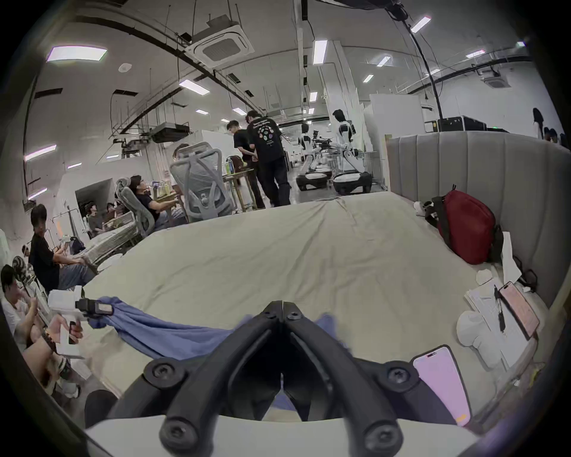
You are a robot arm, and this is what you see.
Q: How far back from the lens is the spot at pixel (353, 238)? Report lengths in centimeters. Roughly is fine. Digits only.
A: 54
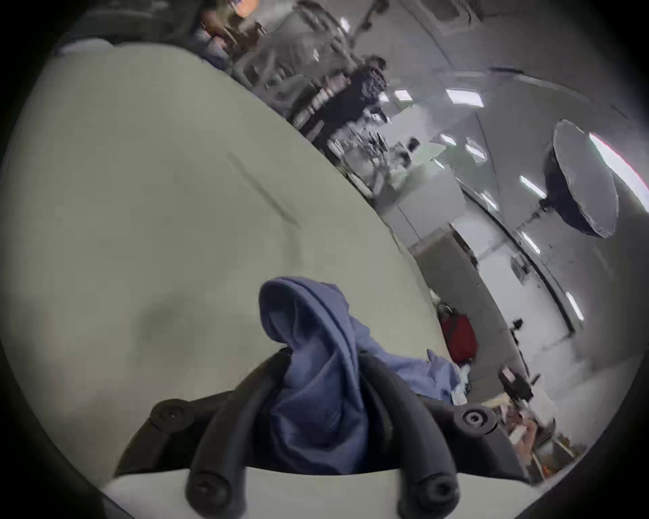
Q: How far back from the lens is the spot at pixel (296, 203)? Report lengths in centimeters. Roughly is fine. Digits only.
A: 33
